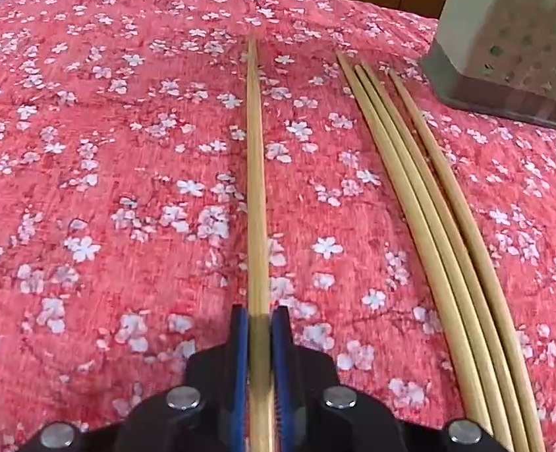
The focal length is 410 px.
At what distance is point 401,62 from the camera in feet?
0.819

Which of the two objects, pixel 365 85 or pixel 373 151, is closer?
pixel 373 151

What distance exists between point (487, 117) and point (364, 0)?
1.235 m

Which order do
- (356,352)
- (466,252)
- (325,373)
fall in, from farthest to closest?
(466,252), (356,352), (325,373)

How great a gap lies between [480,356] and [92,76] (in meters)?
0.231

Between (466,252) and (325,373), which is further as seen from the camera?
(466,252)

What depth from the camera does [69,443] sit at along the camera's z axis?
60 millimetres

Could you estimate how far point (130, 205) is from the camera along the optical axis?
0.151m

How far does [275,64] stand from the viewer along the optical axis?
224 millimetres

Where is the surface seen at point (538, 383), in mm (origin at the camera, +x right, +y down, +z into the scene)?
(104, 62, 127)

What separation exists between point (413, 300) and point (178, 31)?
0.213m

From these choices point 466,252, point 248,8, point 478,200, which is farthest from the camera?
point 248,8

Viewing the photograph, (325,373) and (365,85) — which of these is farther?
(365,85)

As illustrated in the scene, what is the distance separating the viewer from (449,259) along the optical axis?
5.97 inches

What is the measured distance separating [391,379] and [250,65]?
178 mm

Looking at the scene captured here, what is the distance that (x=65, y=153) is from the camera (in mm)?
162

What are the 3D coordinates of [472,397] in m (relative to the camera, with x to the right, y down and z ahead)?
(0.067, 0.059, 0.119)

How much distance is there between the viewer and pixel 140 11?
9.83 inches

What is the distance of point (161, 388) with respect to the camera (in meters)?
0.112

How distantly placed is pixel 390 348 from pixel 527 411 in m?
0.060

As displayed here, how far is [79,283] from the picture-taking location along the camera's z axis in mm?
127

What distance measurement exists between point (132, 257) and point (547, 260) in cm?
18.5

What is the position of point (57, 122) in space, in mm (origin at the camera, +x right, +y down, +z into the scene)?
(-108, -51, 174)
